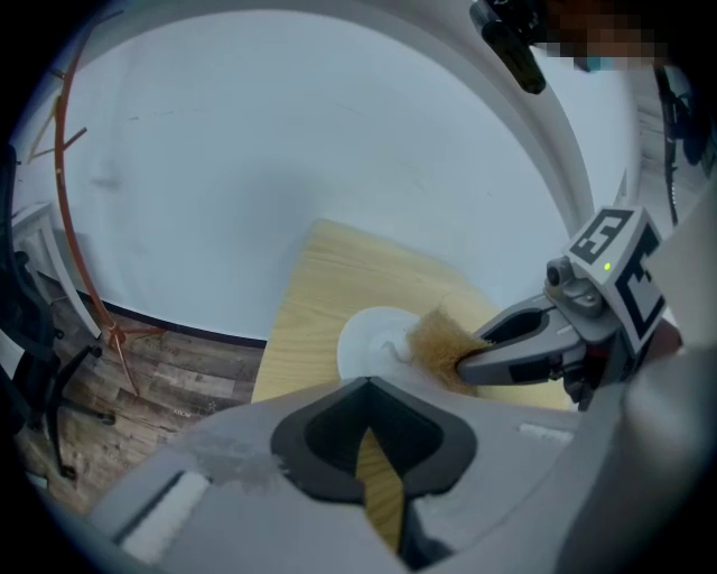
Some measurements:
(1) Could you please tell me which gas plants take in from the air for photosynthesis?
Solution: Plants take in carbon dioxide for photosynthesis.
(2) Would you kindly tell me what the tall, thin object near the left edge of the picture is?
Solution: It looks like an orange coat stand with branching arms.
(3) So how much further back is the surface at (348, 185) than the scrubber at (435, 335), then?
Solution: 27.6 cm
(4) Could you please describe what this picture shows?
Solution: A wide-angle view shows a gripper holding a brown, fibrous scrubber against a white plate on a light wooden table, with a pale wall behind it and an orange stand and part of a black chair on the left.
